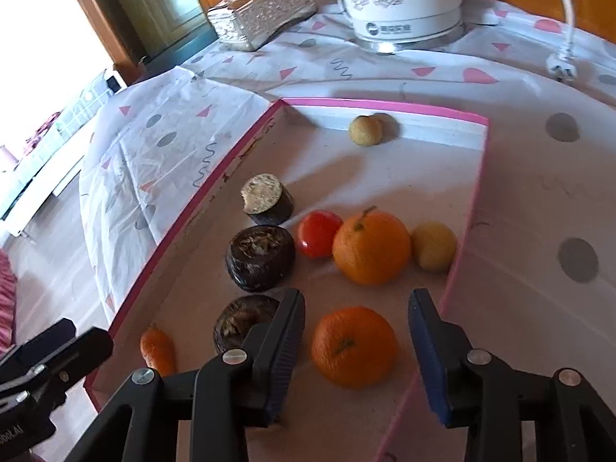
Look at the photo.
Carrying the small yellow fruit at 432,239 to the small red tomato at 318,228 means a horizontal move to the left in the frame.
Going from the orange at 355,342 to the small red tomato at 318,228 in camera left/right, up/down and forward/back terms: 21 millimeters left, 45 millimeters up and 53 millimeters forward.
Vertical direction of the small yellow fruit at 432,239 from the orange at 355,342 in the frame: up
